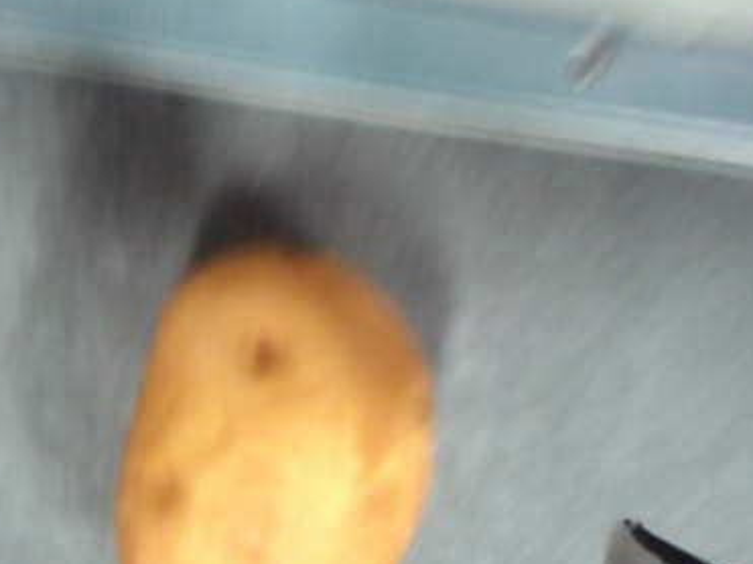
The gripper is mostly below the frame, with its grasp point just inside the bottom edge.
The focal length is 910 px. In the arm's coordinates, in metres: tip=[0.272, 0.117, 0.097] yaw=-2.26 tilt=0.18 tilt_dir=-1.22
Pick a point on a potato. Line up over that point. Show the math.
Potato: at (275, 465)
Spot straight below the gripper: (291, 471)
Error right in the image ≈ -0.002 m
Error up in the image ≈ 0.001 m
Image right, in the arm's axes = (cos(yaw), sin(yaw)) = (cos(-2.26), sin(-2.26)) = (-0.636, -0.772)
Image up, in the arm's axes = (-sin(yaw), cos(yaw)) = (0.772, -0.636)
Move = error right · image right + error up · image up = -0.002 · (-0.636, -0.772) + 0.001 · (0.772, -0.636) = (0.002, 0.001) m
Goal = tip + move = (0.272, 0.117) + (0.002, 0.001) = (0.274, 0.118) m
Length of the move = √(0.002² + 0.001²) = 0.002 m
Already lined up (within 0.02 m)? 0.002 < 0.02, so yes
